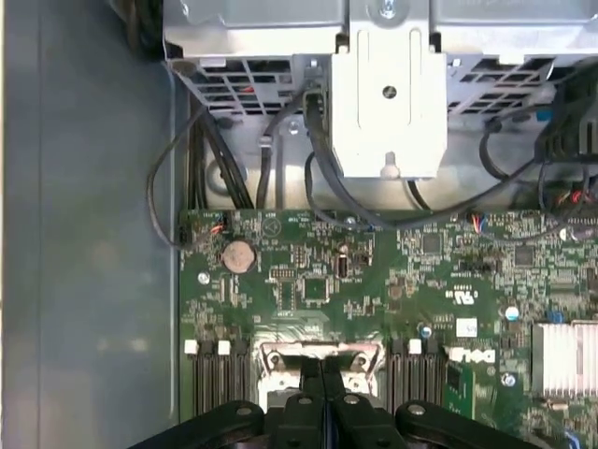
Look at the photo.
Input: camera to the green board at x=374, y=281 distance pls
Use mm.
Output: Approximately 237 mm.
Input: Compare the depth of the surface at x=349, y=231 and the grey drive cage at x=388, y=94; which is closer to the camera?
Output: Should be the grey drive cage at x=388, y=94.
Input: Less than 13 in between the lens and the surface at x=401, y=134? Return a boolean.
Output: True
